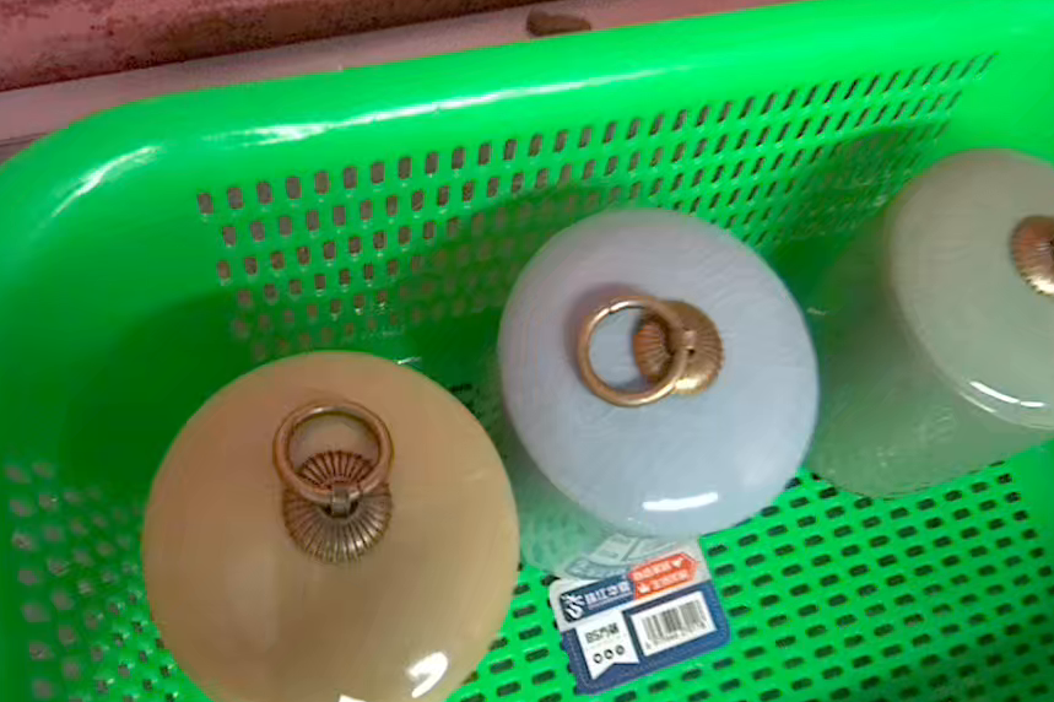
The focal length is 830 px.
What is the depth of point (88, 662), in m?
0.186
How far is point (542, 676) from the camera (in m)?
0.263
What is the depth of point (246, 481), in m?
0.168
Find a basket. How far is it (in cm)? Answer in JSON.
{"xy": [596, 80], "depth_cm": 21.4}
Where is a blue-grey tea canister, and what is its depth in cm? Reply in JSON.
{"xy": [657, 410], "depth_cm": 18.9}
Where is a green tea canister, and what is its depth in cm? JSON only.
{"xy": [979, 323], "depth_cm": 21.5}
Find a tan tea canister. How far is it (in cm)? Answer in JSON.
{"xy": [330, 578], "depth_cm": 16.5}
